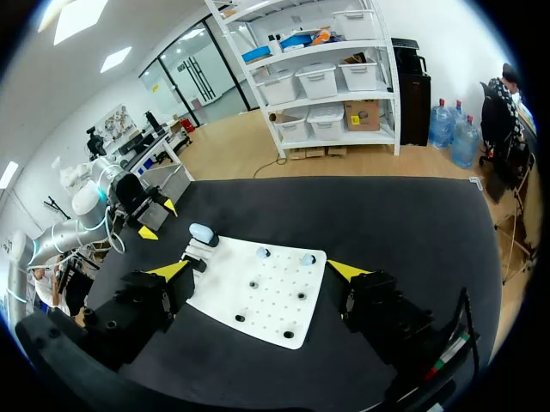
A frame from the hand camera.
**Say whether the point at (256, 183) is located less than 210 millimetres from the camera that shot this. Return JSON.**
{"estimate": false}

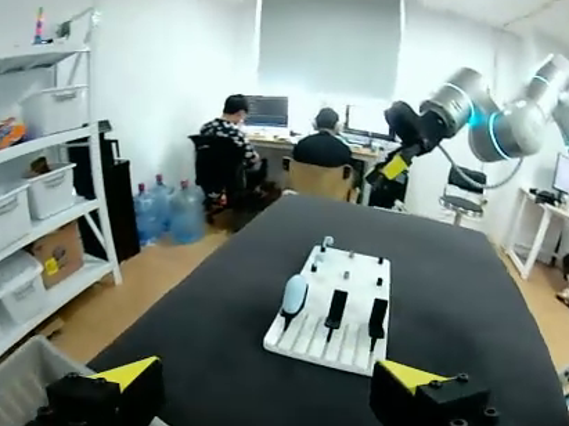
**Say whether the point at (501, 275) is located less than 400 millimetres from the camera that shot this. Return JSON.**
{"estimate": false}

